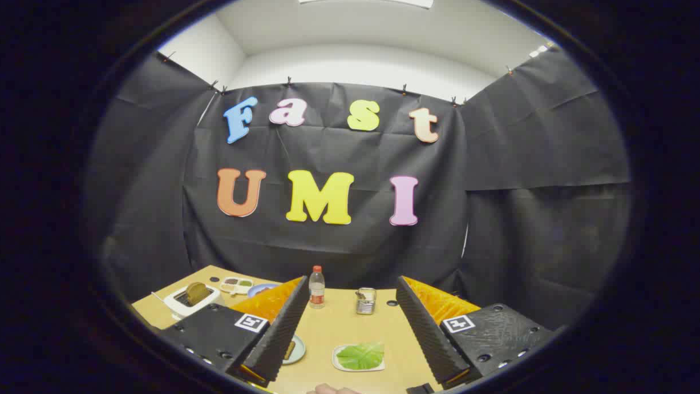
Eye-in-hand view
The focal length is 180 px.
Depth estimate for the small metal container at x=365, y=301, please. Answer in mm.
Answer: ~603 mm
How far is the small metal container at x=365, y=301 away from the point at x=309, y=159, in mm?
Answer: ~842 mm
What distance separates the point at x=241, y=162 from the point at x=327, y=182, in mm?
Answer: ~563 mm
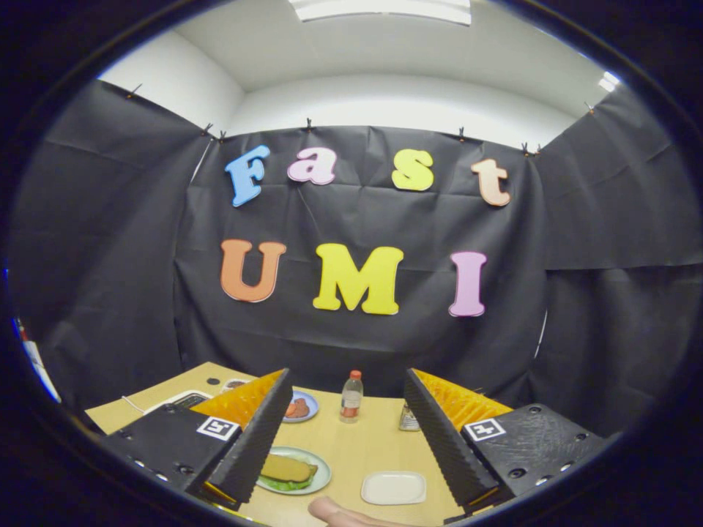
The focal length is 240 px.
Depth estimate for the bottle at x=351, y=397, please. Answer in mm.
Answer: ~568 mm
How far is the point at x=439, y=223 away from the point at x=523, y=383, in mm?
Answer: ~997 mm
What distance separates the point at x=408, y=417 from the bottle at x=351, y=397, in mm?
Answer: ~192 mm
